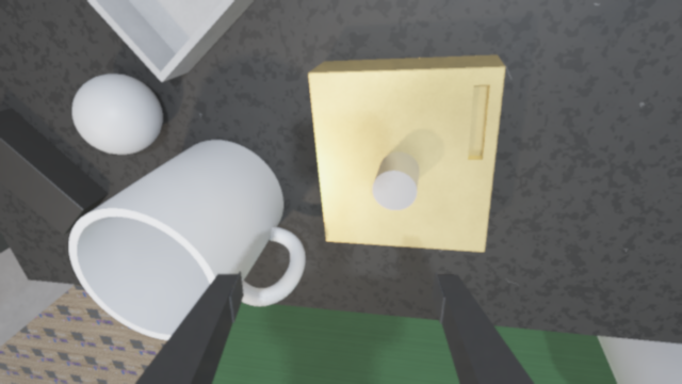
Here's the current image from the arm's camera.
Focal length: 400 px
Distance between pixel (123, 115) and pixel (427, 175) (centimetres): 18.9
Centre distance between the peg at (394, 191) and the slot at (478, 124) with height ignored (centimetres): 5.0
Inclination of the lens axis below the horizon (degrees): 59
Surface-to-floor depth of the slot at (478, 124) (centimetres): 0.7
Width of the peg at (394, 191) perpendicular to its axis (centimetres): 2.3
